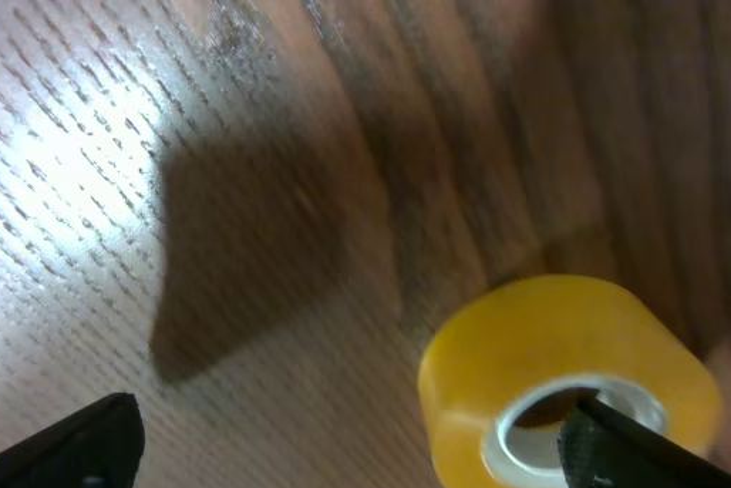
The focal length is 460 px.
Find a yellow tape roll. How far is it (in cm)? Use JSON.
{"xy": [561, 333], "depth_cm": 8.5}
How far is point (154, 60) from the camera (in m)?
0.07
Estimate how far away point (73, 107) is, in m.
0.07
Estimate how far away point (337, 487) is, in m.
0.12
